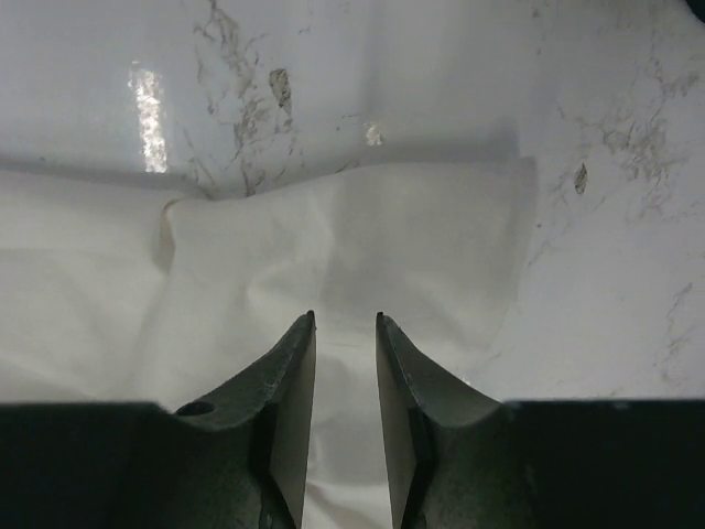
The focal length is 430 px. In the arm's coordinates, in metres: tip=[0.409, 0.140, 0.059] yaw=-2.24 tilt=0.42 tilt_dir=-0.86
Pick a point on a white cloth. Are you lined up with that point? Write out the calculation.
White cloth: at (143, 294)
Spot straight below the gripper: (338, 283)
Gap right in the image ≈ -0.084 m
Gap up in the image ≈ -0.009 m
Image right, in the arm's axes = (cos(yaw), sin(yaw)) = (cos(-2.24), sin(-2.24)) = (-0.620, -0.784)
Image up, in the arm's axes = (-sin(yaw), cos(yaw)) = (0.784, -0.620)
Move = gap right · image right + gap up · image up = -0.084 · (-0.620, -0.784) + (-0.009) · (0.784, -0.620) = (0.045, 0.071) m
New position = tip + move = (0.409, 0.140) + (0.045, 0.071) = (0.454, 0.211) m
Length of the move = √(0.045² + 0.071²) = 0.084 m
Lined up (within 0.02 m)? 0.084 ≥ 0.02, so no
